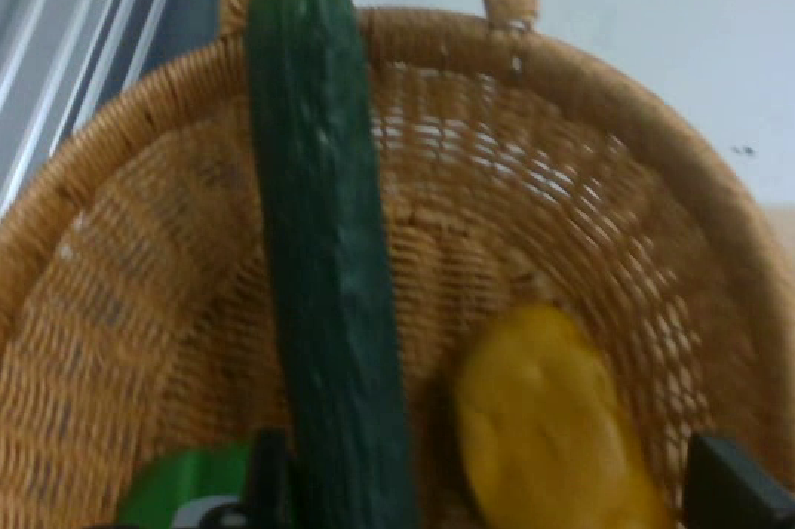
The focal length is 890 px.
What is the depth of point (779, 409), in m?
0.246
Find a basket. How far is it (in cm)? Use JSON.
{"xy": [110, 345], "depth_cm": 33.6}
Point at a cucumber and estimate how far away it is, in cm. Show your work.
Location: (318, 160)
Edge pixels: (268, 271), (387, 257)
Apparent size = √((387 - 268)² + (271 - 257)²) = 120 px
True size ≈ 3.5 cm
Distance = focal length × true size / apparent size = 890 × 3.5 / 120 = 26.0 cm
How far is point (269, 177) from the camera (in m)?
0.268
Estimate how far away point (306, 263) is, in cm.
25.4
